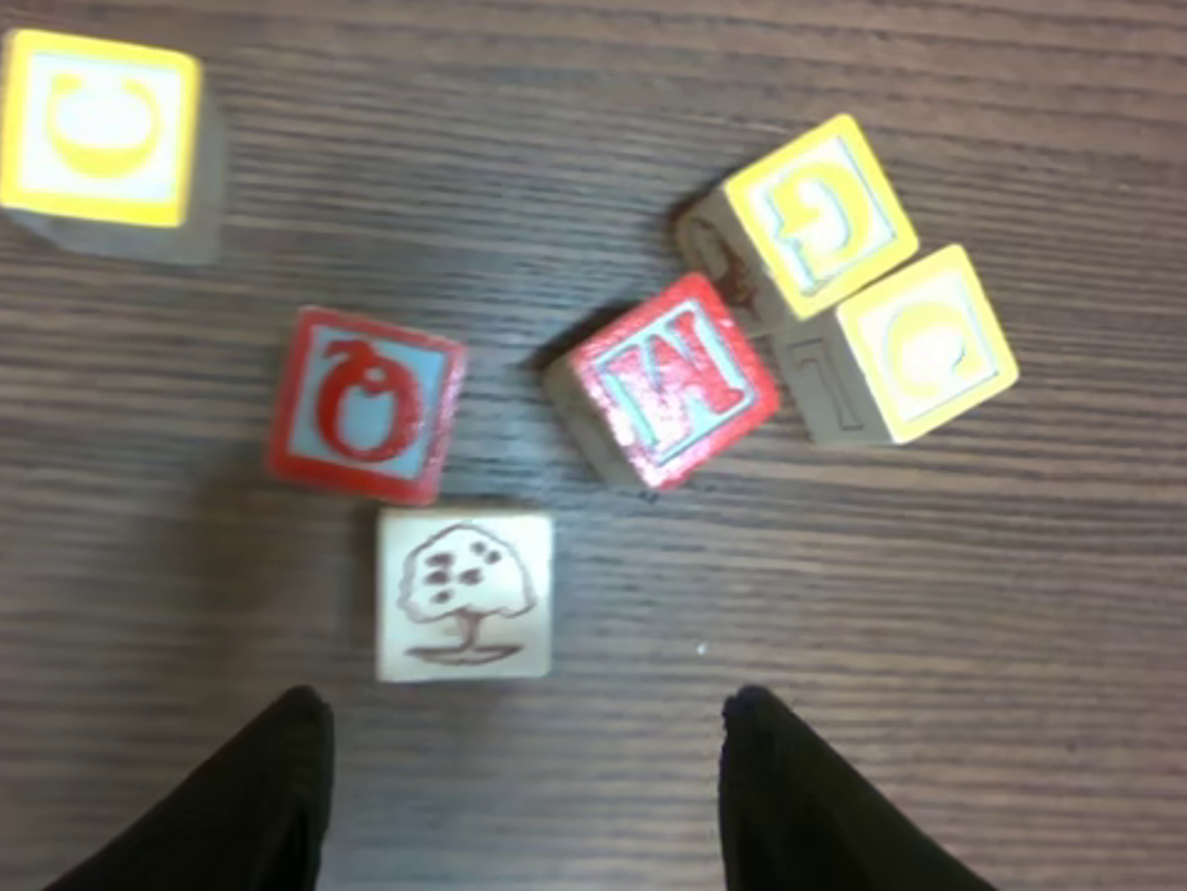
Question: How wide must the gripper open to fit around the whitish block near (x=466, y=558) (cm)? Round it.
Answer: 3 centimeters

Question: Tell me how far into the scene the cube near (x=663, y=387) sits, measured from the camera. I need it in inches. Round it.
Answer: 6 inches

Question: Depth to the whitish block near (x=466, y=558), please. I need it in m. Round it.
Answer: 0.14 meters

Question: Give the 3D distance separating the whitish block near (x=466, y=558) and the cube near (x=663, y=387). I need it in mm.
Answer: 47 millimeters

